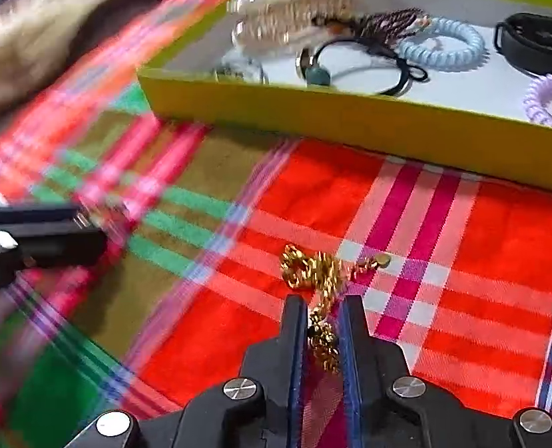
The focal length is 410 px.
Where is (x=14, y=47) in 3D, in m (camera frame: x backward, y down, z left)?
(-0.670, -0.354, 0.558)

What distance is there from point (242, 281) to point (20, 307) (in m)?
0.122

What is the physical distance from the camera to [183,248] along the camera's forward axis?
17.4 cm

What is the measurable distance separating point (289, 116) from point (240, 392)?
13.8cm

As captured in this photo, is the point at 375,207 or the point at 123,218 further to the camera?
the point at 123,218

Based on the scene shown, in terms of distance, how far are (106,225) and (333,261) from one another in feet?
0.389

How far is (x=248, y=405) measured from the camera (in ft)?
0.252

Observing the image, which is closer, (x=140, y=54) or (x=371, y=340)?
(x=371, y=340)

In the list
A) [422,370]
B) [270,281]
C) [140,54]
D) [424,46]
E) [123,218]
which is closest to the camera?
[422,370]

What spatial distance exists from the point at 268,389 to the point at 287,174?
0.380 ft

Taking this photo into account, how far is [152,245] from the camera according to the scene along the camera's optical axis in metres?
0.180

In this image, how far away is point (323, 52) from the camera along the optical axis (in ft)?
0.792

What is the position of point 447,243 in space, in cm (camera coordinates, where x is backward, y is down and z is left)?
(-14.2, 0.8, -6.3)

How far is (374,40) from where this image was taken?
226 mm

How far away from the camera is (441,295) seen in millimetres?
131

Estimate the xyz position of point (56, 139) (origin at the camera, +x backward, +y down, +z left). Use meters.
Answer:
(-0.269, -0.060, 0.164)

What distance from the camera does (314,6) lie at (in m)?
0.244

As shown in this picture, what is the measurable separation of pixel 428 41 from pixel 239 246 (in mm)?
175

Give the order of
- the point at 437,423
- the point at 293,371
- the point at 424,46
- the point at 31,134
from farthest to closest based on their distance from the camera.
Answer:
the point at 31,134 → the point at 424,46 → the point at 293,371 → the point at 437,423

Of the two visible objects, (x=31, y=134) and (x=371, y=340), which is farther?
(x=31, y=134)

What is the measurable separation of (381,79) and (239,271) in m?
0.131

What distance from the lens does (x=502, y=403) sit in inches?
4.04

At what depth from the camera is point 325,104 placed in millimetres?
169
